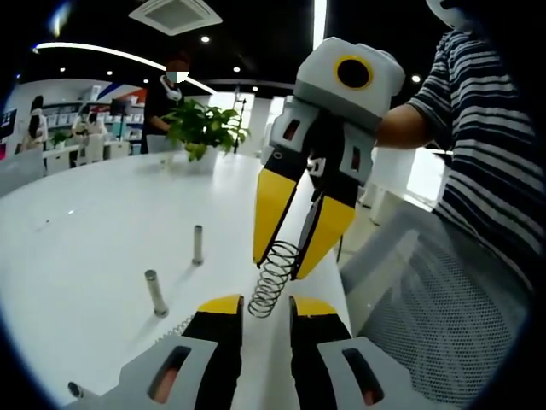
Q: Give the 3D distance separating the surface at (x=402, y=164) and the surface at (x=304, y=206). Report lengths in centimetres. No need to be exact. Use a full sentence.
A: As the crow flies, the surface at (x=402, y=164) to the surface at (x=304, y=206) is 396 centimetres.
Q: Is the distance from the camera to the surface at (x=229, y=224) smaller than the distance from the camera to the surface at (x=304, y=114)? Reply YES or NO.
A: NO.
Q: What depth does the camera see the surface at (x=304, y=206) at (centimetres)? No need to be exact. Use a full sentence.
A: Along the camera's viewing axis, the surface at (x=304, y=206) is 59 centimetres out.
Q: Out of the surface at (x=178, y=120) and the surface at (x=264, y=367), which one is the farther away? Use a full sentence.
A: In terms of distance to the camera, between the surface at (x=178, y=120) and the surface at (x=264, y=367) the larger belongs to the surface at (x=178, y=120).
